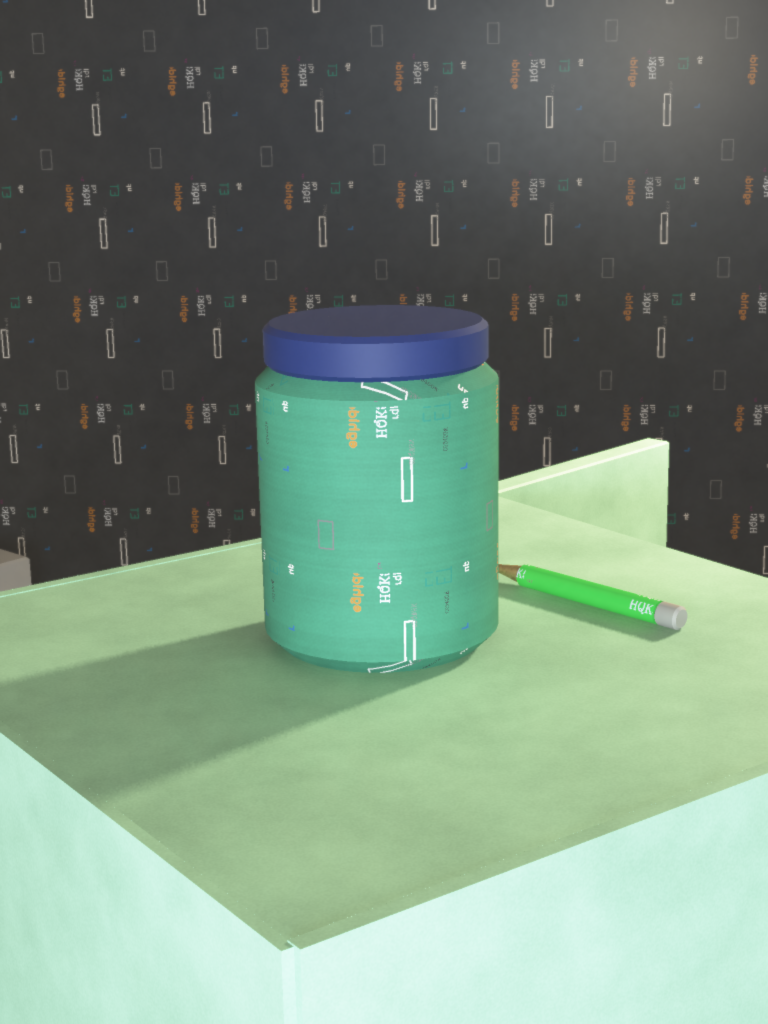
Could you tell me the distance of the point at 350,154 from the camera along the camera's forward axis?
2900 millimetres

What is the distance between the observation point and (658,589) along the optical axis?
635 mm

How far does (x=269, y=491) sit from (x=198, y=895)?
0.581ft

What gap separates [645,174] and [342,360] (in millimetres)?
2440

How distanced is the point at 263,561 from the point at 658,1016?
0.676ft

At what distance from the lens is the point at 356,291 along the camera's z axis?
2.963m

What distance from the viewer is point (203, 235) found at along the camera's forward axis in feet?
9.734

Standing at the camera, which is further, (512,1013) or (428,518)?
(428,518)

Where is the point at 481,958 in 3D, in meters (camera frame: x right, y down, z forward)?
(0.025, 0.114, 0.413)

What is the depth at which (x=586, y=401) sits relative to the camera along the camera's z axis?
9.746ft

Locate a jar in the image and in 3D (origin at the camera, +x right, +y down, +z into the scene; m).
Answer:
[378,486], at (-0.002, -0.008, 0.529)

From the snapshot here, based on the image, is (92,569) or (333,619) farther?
(92,569)

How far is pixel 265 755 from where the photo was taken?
48.7cm

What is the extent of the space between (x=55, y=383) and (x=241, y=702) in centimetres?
262.5

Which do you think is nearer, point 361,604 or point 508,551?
point 361,604

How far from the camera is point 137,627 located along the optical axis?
603 millimetres

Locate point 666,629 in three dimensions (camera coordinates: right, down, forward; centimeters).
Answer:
(10.3, 4.3, 58.9)

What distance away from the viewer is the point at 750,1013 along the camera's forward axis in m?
0.485
